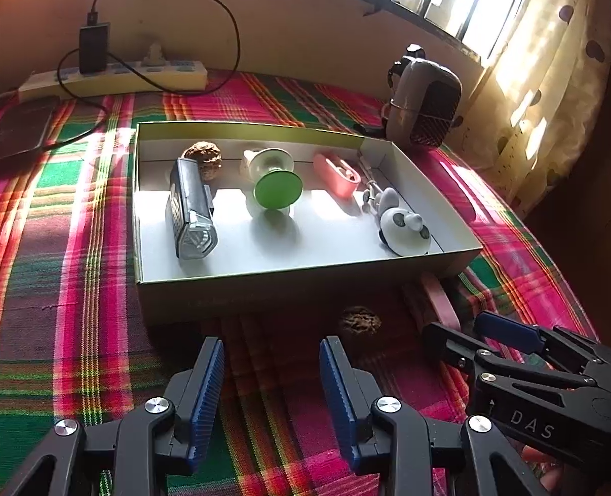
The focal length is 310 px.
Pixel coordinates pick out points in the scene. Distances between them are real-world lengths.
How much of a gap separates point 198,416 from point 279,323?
0.293 feet

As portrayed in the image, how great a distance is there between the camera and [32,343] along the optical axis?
10.2 cm

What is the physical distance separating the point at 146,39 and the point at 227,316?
47.0cm

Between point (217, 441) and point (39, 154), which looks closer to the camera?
point (217, 441)

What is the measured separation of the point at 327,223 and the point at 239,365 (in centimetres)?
12.7

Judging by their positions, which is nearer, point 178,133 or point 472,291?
point 178,133

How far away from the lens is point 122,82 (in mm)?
298

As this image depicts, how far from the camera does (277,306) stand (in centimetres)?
16.0

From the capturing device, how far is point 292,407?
5.15 inches

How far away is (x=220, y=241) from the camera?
0.604 feet

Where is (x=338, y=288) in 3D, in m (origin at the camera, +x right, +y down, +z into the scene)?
(0.018, 0.022, 0.167)

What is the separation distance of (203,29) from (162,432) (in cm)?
53.2

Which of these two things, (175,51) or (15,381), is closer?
(15,381)

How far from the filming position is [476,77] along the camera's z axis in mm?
643

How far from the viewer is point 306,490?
0.104 meters

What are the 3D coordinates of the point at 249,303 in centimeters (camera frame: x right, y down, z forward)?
(-2.7, 2.7, 14.7)

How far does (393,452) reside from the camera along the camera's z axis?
0.060 meters

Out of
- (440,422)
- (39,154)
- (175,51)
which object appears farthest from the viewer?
(175,51)

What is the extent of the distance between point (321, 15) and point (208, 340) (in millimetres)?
557

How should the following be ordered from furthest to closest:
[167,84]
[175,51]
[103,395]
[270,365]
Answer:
[175,51], [167,84], [270,365], [103,395]

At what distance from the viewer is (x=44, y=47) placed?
27.7 centimetres

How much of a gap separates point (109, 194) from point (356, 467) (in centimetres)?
21.1

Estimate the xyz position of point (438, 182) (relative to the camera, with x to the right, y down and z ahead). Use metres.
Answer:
(0.176, -0.087, 0.378)
